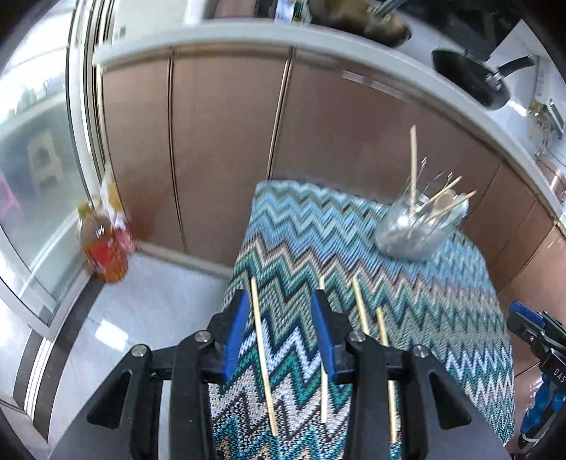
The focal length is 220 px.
distance from camera to the zigzag-knit cloth at (406, 283) (mm) ... 313
deeper object, the brown cabinet doors at (219, 141) vs point (357, 310) ... brown cabinet doors at (219, 141)
the brown cabinet doors at (219, 141) to the zigzag-knit cloth at (406, 283) straight line (mm) ... 465
farther item, point (174, 329) vs point (307, 106) ... point (174, 329)
point (236, 194) → point (186, 309) length (mm) ... 448
